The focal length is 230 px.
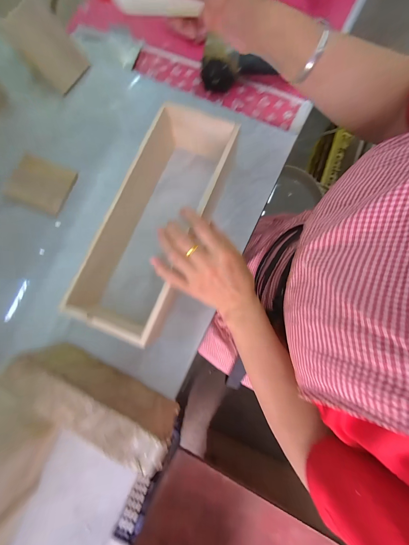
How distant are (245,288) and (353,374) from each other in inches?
6.08

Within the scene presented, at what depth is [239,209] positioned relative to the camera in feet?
1.339

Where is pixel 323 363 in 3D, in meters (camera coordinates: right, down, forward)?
(0.097, 0.074, 0.185)

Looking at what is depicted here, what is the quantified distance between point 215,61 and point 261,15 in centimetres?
17.8

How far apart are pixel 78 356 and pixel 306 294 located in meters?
0.328

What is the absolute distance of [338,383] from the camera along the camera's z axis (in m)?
0.170

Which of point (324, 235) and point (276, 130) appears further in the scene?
point (276, 130)

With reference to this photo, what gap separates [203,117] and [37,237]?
0.347 meters

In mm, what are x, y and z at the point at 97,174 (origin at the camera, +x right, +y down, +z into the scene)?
(-192, -176, 408)

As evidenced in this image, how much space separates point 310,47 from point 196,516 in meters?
0.893

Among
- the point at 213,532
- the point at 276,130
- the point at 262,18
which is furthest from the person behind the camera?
the point at 213,532

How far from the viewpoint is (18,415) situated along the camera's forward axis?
29.5cm

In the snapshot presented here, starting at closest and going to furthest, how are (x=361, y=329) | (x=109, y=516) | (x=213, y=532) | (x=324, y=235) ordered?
(x=361, y=329) → (x=324, y=235) → (x=109, y=516) → (x=213, y=532)

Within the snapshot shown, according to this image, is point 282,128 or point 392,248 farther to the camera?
point 282,128

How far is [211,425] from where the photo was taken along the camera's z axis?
962 millimetres

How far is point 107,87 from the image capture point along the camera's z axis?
448mm

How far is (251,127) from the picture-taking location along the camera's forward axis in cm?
42.8

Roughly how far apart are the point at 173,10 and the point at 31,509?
67.6 centimetres

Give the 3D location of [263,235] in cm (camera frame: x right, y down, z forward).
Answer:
(11.6, -7.3, 44.9)

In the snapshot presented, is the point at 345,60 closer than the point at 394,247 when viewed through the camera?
No

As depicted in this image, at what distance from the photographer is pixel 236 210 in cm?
40.7

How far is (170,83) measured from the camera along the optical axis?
0.466m

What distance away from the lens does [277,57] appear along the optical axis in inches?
11.34
